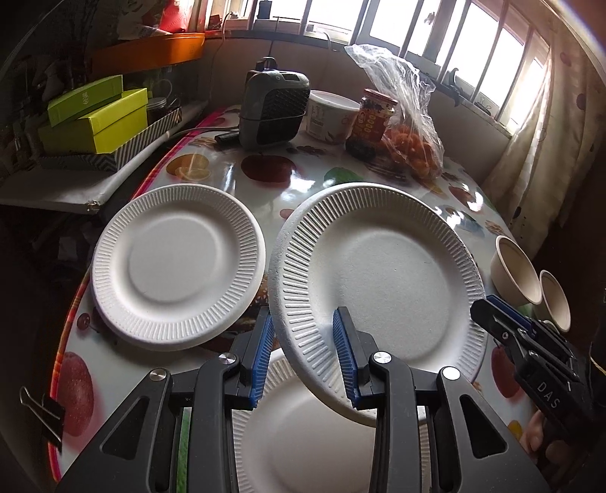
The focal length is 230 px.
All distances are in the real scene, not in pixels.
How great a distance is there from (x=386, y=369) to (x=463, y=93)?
0.85 meters

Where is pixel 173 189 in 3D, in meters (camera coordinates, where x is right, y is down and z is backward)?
(-0.141, -0.071, -0.221)

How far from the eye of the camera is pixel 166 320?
159mm

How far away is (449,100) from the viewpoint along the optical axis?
1.567 feet

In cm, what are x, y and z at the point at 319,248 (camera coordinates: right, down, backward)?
(1.1, -0.4, -14.4)

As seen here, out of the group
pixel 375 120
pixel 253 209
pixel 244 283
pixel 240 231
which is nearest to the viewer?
pixel 244 283

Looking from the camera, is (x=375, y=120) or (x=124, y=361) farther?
(x=375, y=120)

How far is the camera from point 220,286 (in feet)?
0.61

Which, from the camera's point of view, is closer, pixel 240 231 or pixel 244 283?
pixel 244 283

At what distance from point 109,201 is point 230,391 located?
365 mm

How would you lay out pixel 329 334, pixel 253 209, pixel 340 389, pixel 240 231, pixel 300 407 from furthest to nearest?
pixel 253 209
pixel 240 231
pixel 300 407
pixel 329 334
pixel 340 389

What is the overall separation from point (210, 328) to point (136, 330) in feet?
0.21

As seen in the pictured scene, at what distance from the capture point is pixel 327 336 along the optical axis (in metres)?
0.12

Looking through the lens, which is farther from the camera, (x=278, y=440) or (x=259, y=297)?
(x=259, y=297)

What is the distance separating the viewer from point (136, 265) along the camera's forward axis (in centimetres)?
17.9

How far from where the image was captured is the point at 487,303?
12.7 cm

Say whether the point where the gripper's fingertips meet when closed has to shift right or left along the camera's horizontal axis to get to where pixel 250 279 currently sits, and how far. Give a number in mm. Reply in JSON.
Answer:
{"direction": "left", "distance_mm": 42}

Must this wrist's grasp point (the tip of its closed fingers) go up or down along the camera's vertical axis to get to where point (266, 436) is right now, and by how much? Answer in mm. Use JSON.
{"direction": "down", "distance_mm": 92}

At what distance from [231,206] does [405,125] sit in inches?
15.33

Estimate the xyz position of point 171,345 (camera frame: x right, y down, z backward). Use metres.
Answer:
(-0.095, 0.067, -0.143)

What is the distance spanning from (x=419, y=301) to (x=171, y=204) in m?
0.25

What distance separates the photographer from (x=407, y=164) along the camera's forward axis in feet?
1.33

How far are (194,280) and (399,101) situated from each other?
48.2 centimetres

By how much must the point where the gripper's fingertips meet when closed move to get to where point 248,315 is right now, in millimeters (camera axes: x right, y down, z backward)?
(-44, 15, -53)

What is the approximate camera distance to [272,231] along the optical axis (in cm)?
24.5

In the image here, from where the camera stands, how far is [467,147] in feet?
1.90

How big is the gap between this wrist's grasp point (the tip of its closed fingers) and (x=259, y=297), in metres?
0.07
